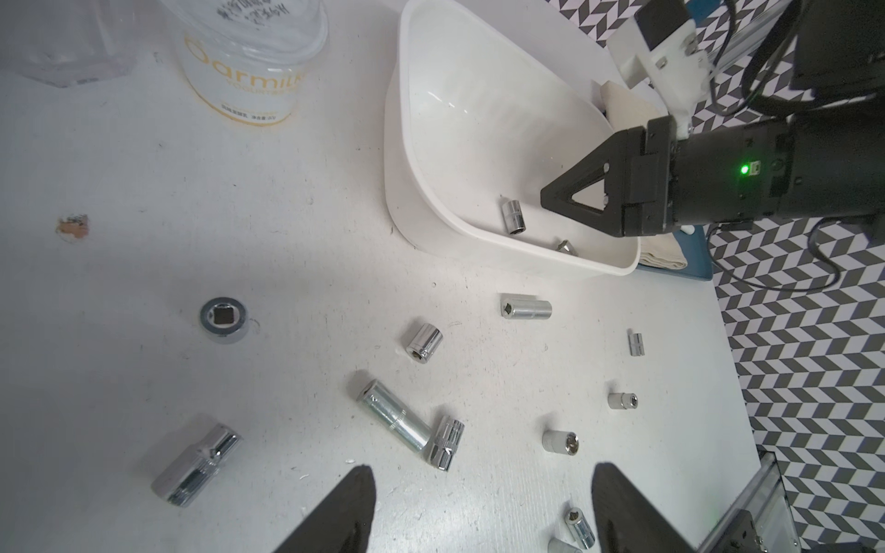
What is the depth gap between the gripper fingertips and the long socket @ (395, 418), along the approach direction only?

0.069 metres

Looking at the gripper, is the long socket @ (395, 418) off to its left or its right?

left

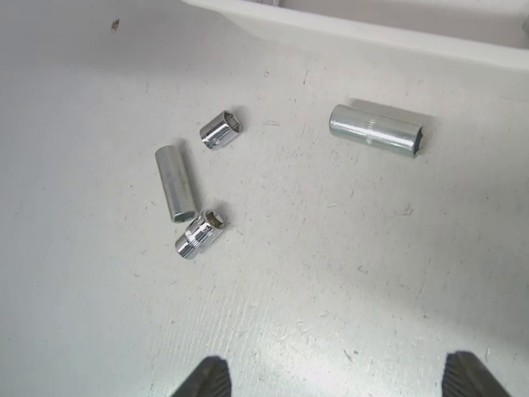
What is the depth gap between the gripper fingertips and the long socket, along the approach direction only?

0.104 metres

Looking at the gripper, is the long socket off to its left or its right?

right

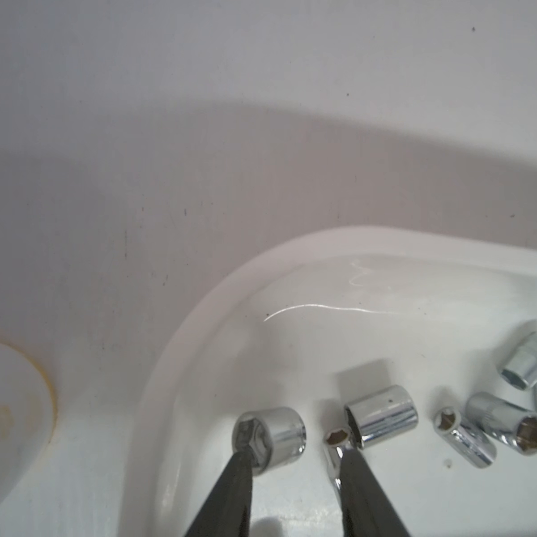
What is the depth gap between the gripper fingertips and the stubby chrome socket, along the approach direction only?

0.011 metres

